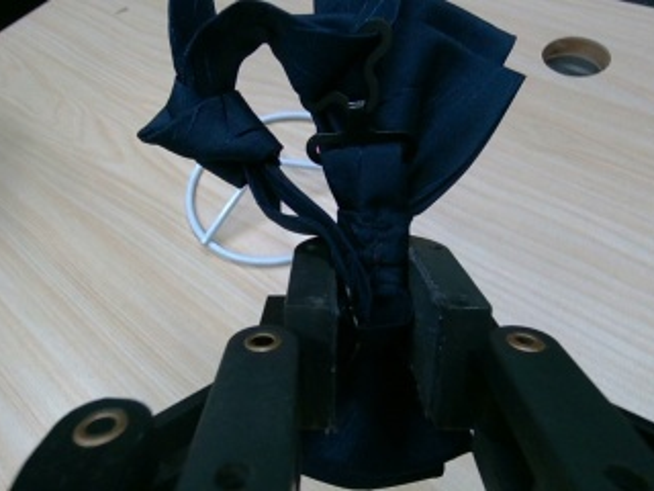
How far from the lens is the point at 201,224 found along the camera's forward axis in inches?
12.40

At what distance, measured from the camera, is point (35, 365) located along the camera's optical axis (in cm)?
27.9

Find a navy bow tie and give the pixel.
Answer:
(377,93)

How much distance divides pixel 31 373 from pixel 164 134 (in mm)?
259

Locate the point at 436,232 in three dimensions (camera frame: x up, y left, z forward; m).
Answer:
(0.009, -0.070, 0.284)

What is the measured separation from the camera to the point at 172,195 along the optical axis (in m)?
0.34

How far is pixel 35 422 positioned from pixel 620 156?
0.40 m

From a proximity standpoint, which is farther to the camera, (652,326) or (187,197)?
(187,197)

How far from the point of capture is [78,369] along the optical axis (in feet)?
0.90

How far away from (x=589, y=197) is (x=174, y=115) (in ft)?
0.90

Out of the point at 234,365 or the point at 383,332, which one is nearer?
the point at 234,365

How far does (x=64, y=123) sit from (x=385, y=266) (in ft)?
1.36

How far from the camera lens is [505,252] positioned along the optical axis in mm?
270

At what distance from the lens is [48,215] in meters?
0.34

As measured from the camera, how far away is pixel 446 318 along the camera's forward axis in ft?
0.24

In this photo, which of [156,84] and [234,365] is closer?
[234,365]

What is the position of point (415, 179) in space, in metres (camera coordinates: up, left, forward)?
(0.014, -0.019, 0.095)

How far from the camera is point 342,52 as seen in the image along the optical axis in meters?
0.09
